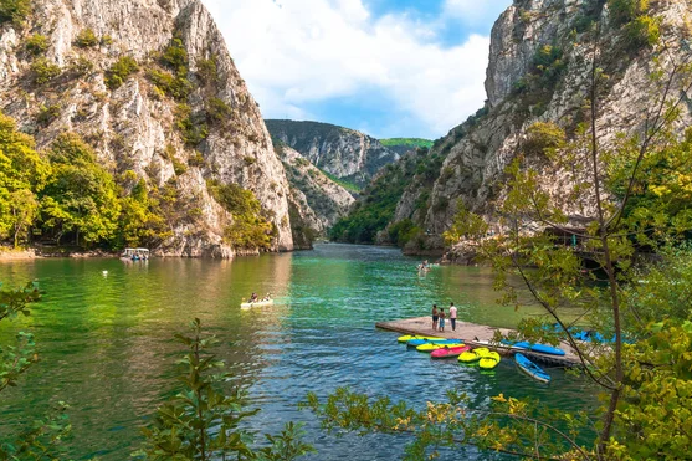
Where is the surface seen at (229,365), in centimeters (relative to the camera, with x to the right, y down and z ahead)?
(-625, 727, 2297)

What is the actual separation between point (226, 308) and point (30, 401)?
854 inches

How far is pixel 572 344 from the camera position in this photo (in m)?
5.67

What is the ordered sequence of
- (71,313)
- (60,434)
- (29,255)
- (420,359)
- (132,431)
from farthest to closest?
(29,255) → (71,313) → (420,359) → (132,431) → (60,434)

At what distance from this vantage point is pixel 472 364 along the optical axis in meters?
24.9

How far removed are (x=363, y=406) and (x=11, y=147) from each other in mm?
97356

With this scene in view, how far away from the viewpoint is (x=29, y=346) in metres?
5.41

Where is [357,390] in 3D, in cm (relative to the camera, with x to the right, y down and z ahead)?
(52, 745, 1990)

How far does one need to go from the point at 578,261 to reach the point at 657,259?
61.0 m

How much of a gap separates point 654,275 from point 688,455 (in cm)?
521

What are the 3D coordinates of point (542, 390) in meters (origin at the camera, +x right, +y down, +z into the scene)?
(9.48, 7.75, 20.70)

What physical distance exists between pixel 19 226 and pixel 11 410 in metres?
78.5

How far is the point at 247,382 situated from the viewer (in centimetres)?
2089

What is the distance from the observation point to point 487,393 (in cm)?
2043

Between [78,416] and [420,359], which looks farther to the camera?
[420,359]

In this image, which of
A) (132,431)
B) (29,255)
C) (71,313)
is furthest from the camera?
(29,255)

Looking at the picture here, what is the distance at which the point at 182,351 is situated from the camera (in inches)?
988

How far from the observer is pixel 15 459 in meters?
4.98

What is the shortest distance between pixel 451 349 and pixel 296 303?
20.0 m

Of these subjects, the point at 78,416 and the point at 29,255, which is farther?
the point at 29,255

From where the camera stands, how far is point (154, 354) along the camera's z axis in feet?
79.6

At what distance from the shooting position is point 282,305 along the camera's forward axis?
138 feet
